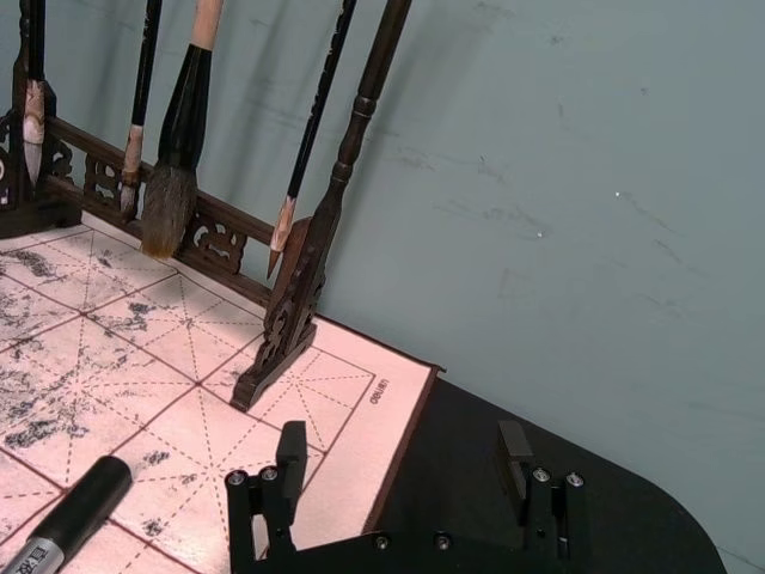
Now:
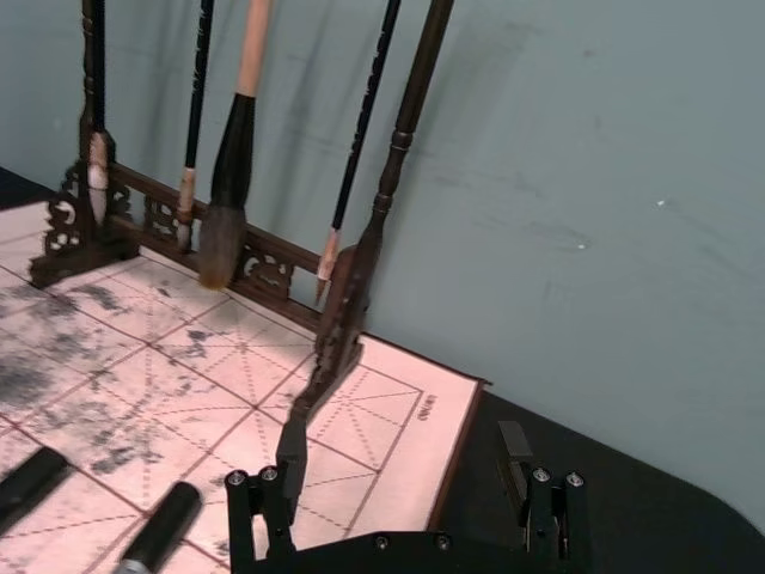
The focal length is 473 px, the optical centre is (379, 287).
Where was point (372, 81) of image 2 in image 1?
[336, 41]
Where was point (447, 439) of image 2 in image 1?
[398, 423]
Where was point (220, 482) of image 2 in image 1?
[155, 461]
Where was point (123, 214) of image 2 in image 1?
[63, 176]
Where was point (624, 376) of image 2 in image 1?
[574, 366]
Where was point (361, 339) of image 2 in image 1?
[314, 319]
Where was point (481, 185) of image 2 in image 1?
[443, 168]
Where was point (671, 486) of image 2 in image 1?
[614, 474]
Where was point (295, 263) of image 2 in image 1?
[248, 234]
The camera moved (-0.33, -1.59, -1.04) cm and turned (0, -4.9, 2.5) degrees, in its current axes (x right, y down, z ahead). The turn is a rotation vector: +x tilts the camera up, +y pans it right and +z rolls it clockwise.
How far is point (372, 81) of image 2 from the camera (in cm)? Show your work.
Same point in image 1: (336, 41)
Lens distortion: small
Without the rotation = (336, 41) rotated by (0, 4.9, -2.5) degrees = (366, 43)
Disparity in y = 43 - 81 = -38 px
Pixels from centre = 43 - 287 = -244 px
Depth = (focal length * move down - pixels from centre * move ahead) / disparity = (473 * (-1.59) - (-244) * (-1.04)) / (-38) = (-752.07 - 253.76) / (-38) = -1005.83 / (-38) = 26.5 cm
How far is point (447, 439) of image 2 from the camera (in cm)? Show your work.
Same point in image 1: (398, 423)
Lens distortion: small
Without the rotation = (398, 423) rotated by (0, 4.9, -2.5) degrees = (445, 422)
Disparity in y = 422 - 439 = -17 px
Pixels from centre = 422 - 287 = 135 px
Depth = (focal length * move down - pixels from centre * move ahead) / disparity = (473 * (-1.59) - 135 * (-1.04)) / (-17) = (-752.07 - (-140.4)) / (-17) = -611.67 / (-17) = 36.0 cm
